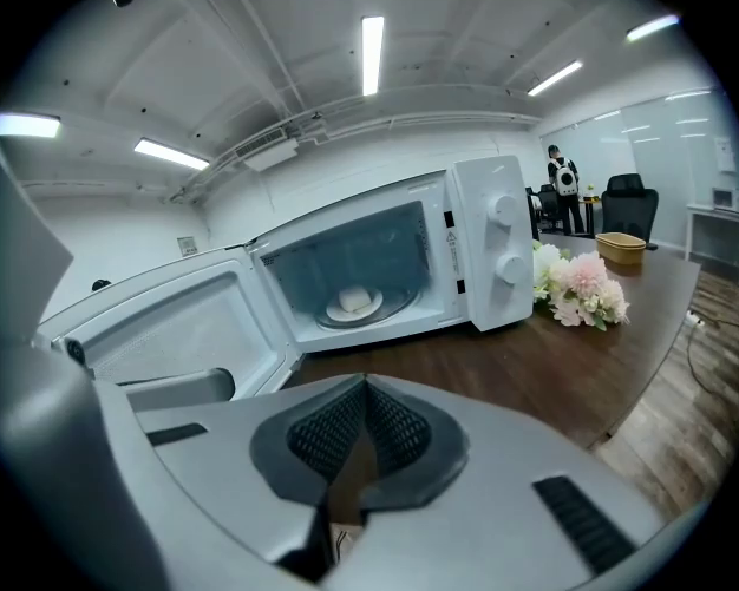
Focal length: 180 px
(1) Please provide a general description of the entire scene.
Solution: A white microwave with its door open stands on a dark wooden table, with a pale item on a white plate inside it. Pale pink and white flowers and a tan container are also on the table, and a gripper occupies the foreground. Behind them is a bright room with ceiling lights, black chairs and a person wearing a backpack.
(2) how far away is the white dish at x=345, y=314 from the camera in this shot
Measure in millimetres. Tell me briefly.
Solution: Its depth is about 362 millimeters.
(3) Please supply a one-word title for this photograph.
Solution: Microwave
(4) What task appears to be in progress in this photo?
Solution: Using a microwave
